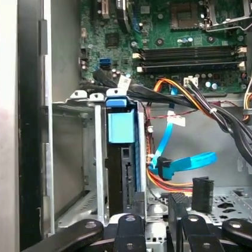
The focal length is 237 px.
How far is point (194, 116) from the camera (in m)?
0.365
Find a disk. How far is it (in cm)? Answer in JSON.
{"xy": [121, 145], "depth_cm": 21.4}
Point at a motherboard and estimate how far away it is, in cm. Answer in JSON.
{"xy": [185, 20], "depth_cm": 35.5}
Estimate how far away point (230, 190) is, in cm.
35.1
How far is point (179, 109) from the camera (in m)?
0.306
